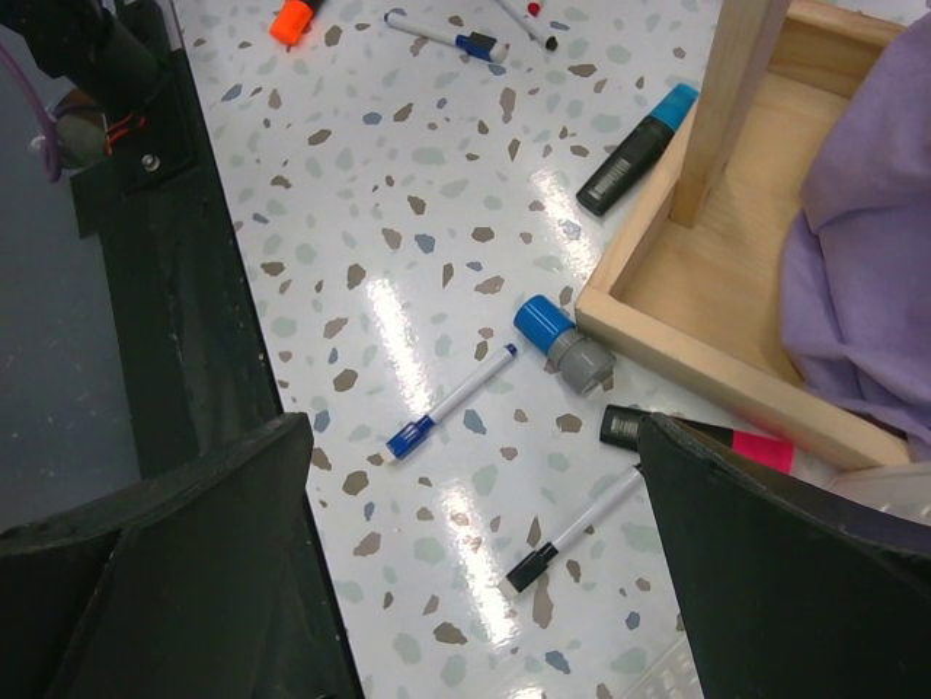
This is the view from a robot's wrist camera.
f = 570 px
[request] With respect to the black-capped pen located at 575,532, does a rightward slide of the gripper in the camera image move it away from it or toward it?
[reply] Toward it
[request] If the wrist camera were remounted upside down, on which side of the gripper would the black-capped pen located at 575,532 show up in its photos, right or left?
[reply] Left
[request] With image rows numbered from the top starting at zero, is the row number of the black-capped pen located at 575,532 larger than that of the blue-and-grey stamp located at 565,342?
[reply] Yes
